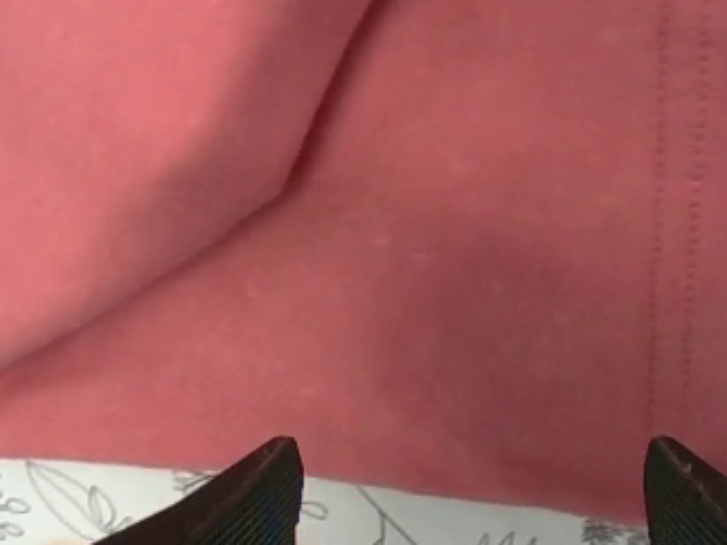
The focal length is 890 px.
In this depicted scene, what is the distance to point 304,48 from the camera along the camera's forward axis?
0.450 feet

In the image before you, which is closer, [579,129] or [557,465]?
[579,129]

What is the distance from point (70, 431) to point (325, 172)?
88 mm

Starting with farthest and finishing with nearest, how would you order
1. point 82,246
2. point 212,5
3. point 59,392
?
point 59,392 > point 82,246 > point 212,5

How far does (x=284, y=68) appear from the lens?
0.453 ft

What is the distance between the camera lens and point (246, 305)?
0.581 feet

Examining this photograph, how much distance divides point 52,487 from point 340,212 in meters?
0.108

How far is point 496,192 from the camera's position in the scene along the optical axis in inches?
6.02

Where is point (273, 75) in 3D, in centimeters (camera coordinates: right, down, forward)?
(-1.3, -2.9, 13.8)

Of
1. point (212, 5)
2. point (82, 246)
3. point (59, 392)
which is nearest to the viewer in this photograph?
point (212, 5)

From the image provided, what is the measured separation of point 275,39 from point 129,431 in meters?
0.100

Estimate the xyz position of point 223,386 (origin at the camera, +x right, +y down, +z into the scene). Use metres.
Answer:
(-0.028, 0.024, 0.185)

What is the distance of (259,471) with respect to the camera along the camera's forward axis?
0.125 meters

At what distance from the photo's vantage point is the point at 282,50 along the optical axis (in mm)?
136

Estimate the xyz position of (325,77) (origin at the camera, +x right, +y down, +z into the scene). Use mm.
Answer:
(-6, -31, 145)

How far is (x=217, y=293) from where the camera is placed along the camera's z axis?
7.03 inches

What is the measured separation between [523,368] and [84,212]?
0.081m

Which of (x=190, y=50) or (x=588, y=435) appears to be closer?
(x=190, y=50)

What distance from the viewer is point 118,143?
14.8 centimetres

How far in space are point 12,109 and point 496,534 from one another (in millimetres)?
122

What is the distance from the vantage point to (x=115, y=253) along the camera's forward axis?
16.0 centimetres

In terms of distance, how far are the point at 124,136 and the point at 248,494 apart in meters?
0.063

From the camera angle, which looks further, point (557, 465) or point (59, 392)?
point (59, 392)
